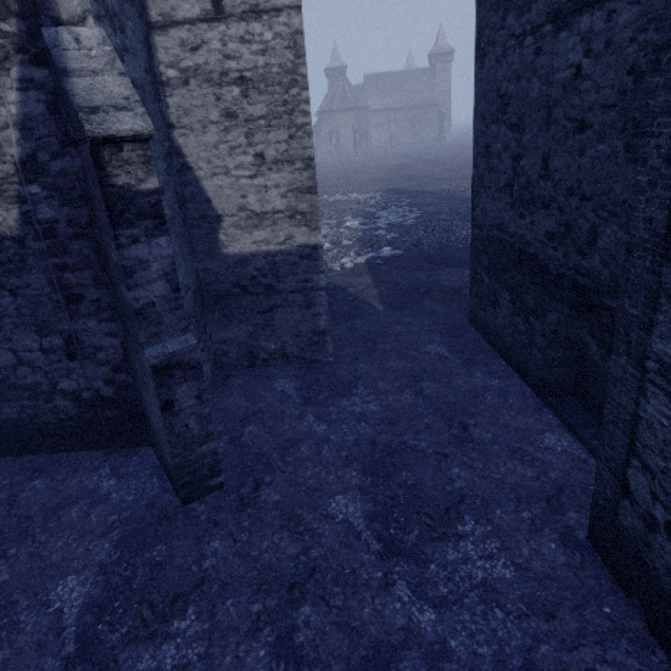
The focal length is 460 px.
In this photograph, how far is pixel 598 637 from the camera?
472cm

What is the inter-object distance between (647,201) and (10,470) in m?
9.05

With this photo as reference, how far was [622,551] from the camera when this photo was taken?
16.4ft

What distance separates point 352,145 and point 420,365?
68014 millimetres

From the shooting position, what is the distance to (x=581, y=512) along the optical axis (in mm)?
6005

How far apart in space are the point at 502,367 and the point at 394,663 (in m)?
5.84

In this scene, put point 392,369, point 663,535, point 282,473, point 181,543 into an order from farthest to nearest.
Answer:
point 392,369 > point 282,473 > point 181,543 > point 663,535

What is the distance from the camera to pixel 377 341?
1056cm

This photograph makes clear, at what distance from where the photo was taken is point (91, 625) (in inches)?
195

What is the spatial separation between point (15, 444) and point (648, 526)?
861cm

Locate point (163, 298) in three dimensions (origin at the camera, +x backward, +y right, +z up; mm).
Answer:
(-5386, -2094, 465)

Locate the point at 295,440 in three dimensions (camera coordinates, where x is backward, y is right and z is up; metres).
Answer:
(-7.52, -0.67, -1.64)

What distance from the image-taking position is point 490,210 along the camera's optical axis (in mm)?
8916

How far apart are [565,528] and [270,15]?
8.42 metres

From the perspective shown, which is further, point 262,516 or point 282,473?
point 282,473

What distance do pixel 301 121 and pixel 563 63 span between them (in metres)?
4.03

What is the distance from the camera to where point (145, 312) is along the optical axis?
208 inches

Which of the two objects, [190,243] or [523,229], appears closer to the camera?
[523,229]

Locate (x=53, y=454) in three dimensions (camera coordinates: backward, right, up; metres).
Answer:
(-7.52, -4.70, -1.96)

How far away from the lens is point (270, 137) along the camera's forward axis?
25.7 ft

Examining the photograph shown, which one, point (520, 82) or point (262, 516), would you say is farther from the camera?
point (520, 82)

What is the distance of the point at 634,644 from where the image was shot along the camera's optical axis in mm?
4656

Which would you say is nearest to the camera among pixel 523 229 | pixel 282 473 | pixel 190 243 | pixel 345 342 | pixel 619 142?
pixel 619 142
